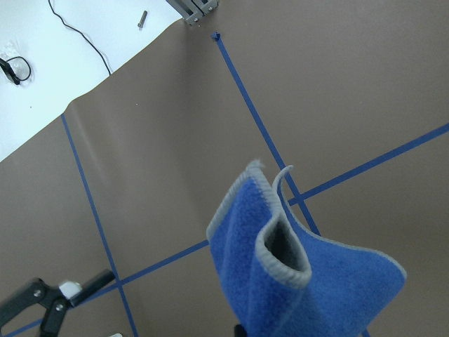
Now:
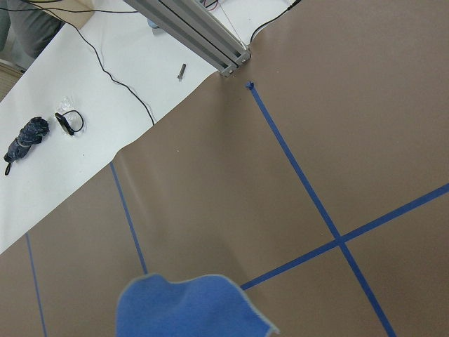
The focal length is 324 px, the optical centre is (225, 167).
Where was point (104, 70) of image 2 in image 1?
[54, 13]
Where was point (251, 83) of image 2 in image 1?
[217, 34]
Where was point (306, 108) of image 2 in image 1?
[274, 63]
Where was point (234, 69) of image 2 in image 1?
[200, 18]
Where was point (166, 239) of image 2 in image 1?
[123, 196]
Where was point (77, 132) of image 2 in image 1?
[24, 81]
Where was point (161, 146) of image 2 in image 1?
[118, 98]
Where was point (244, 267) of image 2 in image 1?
[203, 225]
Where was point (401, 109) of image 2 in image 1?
[367, 68]
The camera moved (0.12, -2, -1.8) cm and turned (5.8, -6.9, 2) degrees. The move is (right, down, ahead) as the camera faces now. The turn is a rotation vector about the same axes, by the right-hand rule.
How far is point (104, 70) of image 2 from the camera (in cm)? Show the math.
Same point in image 1: (54, 13)
Lens distortion: small
Corrected for the turn = (54, 13) rotated by (-5.8, 6.9, -2) degrees = (102, 63)
Shift in y = 63 − 70 = -7 px, too small to triangulate
Depth ≈ 103.1 cm
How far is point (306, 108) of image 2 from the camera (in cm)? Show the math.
Same point in image 1: (274, 63)
Lens distortion: small
Corrected for the turn = (274, 63) rotated by (-5.8, 6.9, -2) degrees = (310, 94)
Shift in y = 94 − 108 = -14 px
Pixels from centre = 94 − 167 = -73 px
Depth = (focal length × move down − pixels from centre × move ahead) / shift = (324 × (-2) − (-73) × (-1.8)) / (-14) = (-648 − 131.4) / (-14) = -779.4 / (-14) = 55.7 cm
